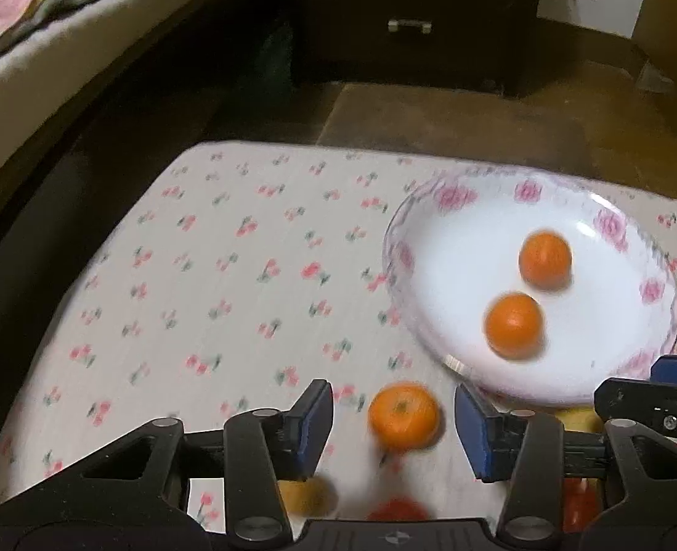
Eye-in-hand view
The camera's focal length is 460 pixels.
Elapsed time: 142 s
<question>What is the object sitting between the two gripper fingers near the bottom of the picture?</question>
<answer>It is a small orange fruit that looks like a mandarin.</answer>
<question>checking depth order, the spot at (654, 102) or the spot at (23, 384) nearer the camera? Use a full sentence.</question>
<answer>The nearer to the camera, of the spot at (654, 102) and the spot at (23, 384), is the spot at (23, 384).</answer>
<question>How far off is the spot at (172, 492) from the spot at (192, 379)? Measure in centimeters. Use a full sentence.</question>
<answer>In the real scene, the spot at (192, 379) and the spot at (172, 492) are separated by 17.3 centimeters, point to point.</answer>
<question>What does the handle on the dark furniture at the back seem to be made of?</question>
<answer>It seems to be made of metal.</answer>
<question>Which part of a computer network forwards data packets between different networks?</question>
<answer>A router</answer>
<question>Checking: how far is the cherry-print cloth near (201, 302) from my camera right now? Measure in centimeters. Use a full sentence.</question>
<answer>The range from the camera to the cherry-print cloth near (201, 302) is 27.7 centimeters.</answer>
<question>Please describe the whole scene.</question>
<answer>A gripper reaches over a table covered with a pale patterned cloth, where a white dish with pink flowers holds some round orange fruit. More fruit-like items lie on the cloth near the gripper. Behind the table are a tiled floor and a dark piece of furniture with a metal handle.</answer>
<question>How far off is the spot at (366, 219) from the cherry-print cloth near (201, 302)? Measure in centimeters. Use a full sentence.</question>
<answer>From the cherry-print cloth near (201, 302) to the spot at (366, 219) it is 12.9 centimeters.</answer>
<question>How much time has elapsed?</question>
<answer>The elapsed time is 142 seconds.</answer>
